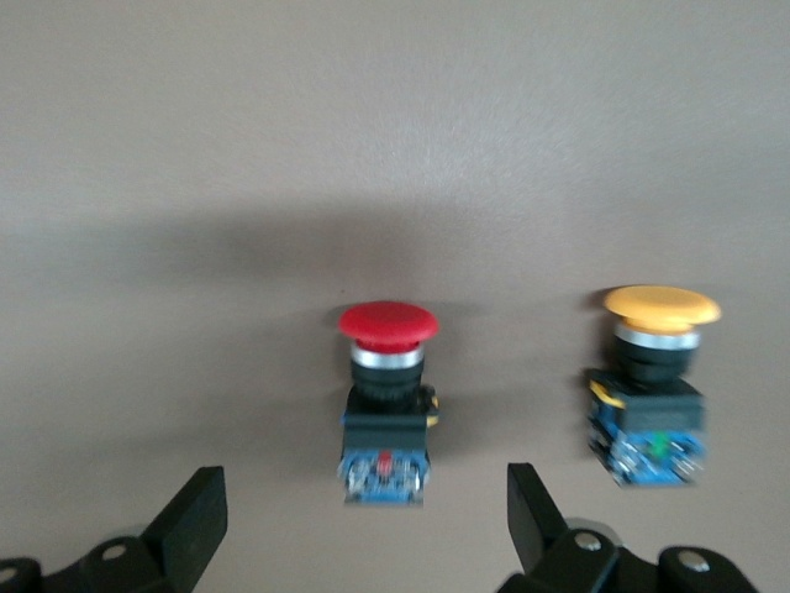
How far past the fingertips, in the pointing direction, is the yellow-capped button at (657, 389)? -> Approx. 0.025 m
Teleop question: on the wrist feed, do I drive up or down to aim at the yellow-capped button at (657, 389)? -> Up
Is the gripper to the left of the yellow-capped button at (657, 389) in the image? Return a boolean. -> True
